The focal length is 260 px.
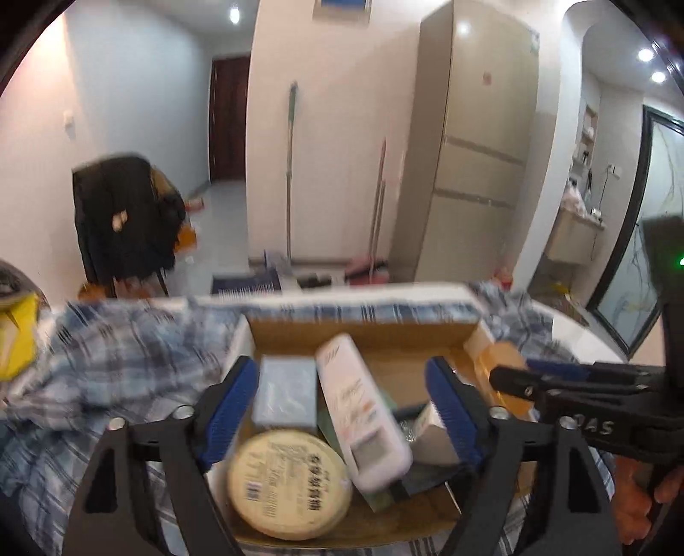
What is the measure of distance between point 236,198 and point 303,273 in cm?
201.3

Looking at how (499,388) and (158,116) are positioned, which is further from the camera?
(158,116)

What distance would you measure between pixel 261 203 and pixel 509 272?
1.678m

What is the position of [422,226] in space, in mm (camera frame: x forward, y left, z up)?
(1240, -402, 310)

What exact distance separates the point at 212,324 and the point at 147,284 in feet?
5.069

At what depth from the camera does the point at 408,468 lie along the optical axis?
123 millimetres

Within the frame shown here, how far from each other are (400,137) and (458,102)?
54.2 cm

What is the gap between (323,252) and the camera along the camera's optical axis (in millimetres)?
1739

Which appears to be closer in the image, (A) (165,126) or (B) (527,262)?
(B) (527,262)

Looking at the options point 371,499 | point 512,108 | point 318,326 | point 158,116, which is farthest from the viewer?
point 158,116

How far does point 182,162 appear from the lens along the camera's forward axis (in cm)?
264.5

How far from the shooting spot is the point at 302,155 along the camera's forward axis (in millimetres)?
1361

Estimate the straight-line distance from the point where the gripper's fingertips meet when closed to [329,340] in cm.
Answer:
11.7

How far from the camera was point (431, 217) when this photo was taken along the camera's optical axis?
116.5 cm

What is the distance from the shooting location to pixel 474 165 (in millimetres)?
1008

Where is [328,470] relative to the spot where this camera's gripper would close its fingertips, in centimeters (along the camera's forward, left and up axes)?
(-0.8, 0.7, -6.8)

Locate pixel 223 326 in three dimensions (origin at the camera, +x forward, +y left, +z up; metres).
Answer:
(0.267, 0.130, -0.041)

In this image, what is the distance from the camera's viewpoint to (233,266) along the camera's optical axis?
1.742 meters

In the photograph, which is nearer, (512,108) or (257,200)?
(512,108)

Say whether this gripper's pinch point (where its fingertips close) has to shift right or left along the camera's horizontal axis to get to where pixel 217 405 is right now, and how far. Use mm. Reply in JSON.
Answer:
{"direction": "left", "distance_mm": 42}

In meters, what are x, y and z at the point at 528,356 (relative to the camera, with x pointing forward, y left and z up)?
(0.238, -0.213, -0.077)

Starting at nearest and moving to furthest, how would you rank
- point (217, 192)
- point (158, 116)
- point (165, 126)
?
point (158, 116) < point (165, 126) < point (217, 192)

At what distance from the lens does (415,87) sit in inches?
45.07

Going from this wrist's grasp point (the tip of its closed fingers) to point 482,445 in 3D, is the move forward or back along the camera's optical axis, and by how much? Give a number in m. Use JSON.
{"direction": "back", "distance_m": 0.069}

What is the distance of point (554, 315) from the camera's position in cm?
35.2

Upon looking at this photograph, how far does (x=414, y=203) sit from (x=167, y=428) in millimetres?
1436

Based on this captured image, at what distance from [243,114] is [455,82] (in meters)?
3.524
